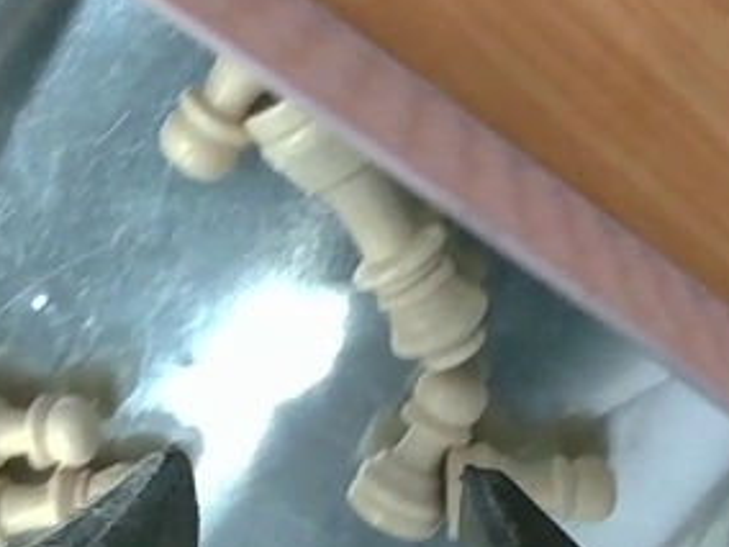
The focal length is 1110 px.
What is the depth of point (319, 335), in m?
0.19
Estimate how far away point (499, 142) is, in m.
0.17
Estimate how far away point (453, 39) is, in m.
0.17
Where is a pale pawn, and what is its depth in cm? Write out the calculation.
Position in the image: (396, 491)
Edge pixels: (385, 533), (446, 370)
Size in the image = sqrt((446 - 385)**2 + (533 - 370)**2) = 174 px
Real size ~ 3.0 cm
Distance = focal length * real size / size in the image = 1110 * 3.0 / 174 = 19.1 cm
